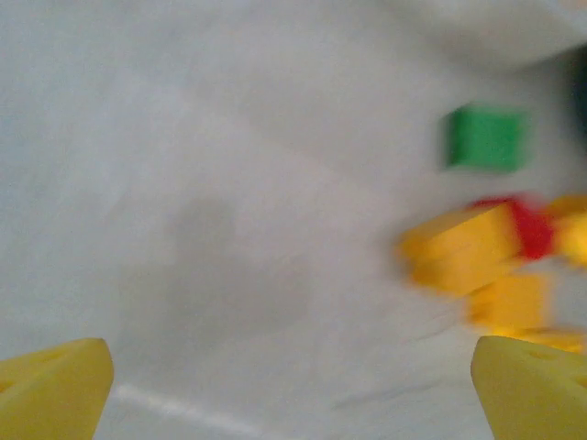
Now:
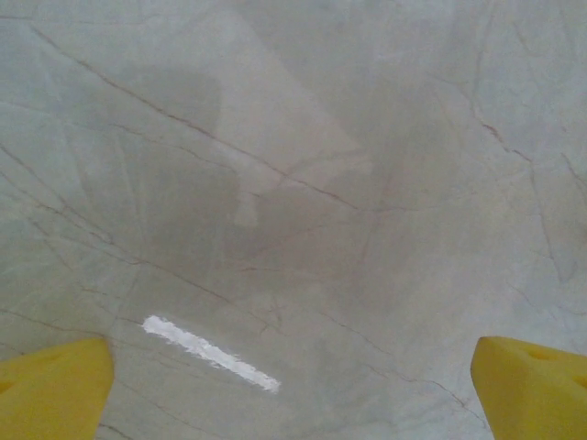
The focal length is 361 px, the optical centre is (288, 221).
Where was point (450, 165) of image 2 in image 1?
[225, 270]
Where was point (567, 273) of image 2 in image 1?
[381, 311]
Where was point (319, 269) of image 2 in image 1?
[150, 365]
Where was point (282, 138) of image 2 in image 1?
[93, 295]
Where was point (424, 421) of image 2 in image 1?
out of view
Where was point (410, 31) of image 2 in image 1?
[157, 206]
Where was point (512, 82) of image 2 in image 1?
[249, 203]
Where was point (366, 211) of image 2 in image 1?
[170, 319]
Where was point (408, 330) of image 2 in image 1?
[245, 391]
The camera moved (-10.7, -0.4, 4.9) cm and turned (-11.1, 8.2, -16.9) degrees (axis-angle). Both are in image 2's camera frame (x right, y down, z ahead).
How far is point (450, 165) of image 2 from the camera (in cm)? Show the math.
Same point in image 1: (225, 270)
Lens distortion: small
Corrected for the turn = (225, 270) rotated by (11.1, -8.2, 16.9) degrees = (169, 172)
Disparity in x = 169 - 450 = -281 px
Pixels from centre = 169 - 288 = -119 px
Depth = (focal length × move right - pixels from centre × move ahead) / disparity = (361 × (-10.7) - (-119) × 4.9) / (-281) = (-3862.7 - (-583.1)) / (-281) = -3279.6 / (-281) = 11.7 cm
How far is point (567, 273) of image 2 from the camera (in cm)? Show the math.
Same point in image 1: (381, 311)
Lens distortion: small
Corrected for the turn = (381, 311) rotated by (11.1, -8.2, 16.9) degrees = (308, 253)
Disparity in x = 308 - 567 = -259 px
Pixels from centre = 308 - 288 = 20 px
Depth = (focal length × move right - pixels from centre × move ahead) / disparity = (361 × (-10.7) - 20 × 4.9) / (-259) = (-3862.7 - 98) / (-259) = -3960.7 / (-259) = 15.3 cm
